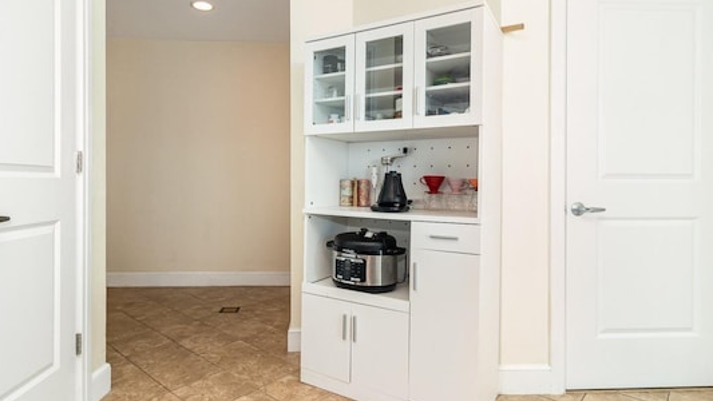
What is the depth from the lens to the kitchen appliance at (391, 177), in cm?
199.8
